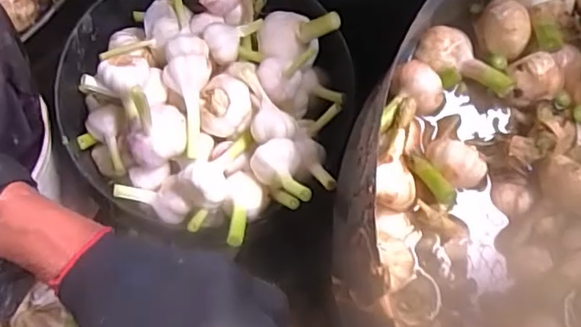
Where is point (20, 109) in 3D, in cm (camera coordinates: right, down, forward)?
(-20.6, -4.1, 40.9)

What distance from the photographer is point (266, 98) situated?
1.702 feet

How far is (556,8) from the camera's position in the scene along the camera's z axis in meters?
0.50

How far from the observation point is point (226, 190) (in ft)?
1.63

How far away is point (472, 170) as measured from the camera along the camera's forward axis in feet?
1.50

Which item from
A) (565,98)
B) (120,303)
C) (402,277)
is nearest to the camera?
(120,303)

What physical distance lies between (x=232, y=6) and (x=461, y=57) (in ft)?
0.77

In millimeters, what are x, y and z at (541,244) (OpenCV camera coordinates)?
(200, 63, 460)

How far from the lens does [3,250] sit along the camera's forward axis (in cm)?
28.6

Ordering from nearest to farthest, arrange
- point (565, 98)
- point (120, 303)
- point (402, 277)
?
point (120, 303) < point (402, 277) < point (565, 98)

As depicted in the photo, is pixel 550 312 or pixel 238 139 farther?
pixel 238 139

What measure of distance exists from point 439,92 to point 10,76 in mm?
340

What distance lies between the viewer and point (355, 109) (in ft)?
1.70

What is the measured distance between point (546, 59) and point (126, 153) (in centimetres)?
38.5

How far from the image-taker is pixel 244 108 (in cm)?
51.0

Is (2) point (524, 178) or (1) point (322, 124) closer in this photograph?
(2) point (524, 178)

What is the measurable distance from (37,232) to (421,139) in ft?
1.02

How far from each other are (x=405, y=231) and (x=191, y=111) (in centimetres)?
21.4

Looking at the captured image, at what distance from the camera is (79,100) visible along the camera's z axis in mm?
556

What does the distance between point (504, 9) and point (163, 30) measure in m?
0.32

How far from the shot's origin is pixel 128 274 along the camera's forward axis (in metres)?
0.28

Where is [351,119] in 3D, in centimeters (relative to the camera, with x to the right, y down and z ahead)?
(5.6, -4.2, 52.0)

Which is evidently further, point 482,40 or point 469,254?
point 482,40
